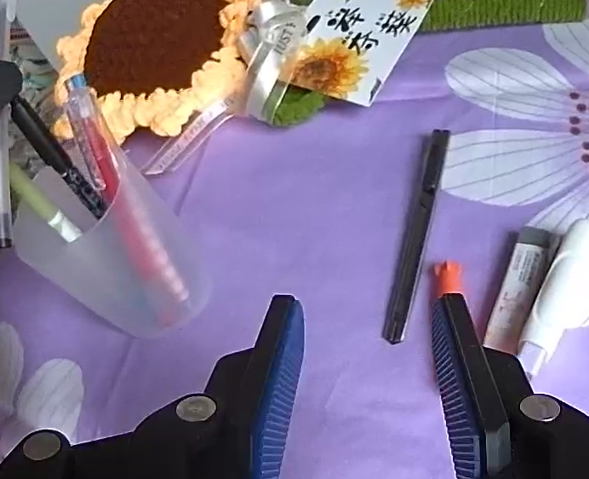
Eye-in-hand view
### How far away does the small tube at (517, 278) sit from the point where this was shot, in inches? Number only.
8.9

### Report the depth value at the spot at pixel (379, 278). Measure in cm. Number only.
26.5

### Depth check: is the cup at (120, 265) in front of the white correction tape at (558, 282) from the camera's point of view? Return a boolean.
false

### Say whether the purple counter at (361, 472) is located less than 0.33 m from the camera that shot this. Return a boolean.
true

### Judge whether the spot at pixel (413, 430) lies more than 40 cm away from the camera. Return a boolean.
false

